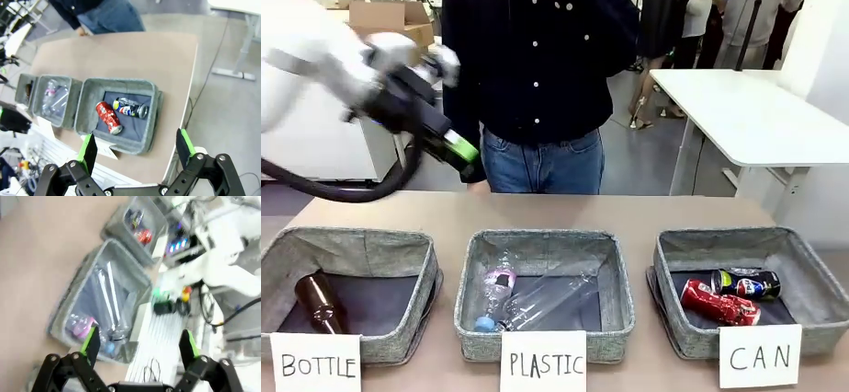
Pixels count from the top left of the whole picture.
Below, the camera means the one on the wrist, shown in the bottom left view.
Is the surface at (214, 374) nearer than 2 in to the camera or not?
nope
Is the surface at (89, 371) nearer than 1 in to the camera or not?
nope
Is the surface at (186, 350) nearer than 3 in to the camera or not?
nope
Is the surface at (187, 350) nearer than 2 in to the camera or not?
nope
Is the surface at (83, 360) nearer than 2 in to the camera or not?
nope
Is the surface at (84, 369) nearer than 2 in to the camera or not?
nope
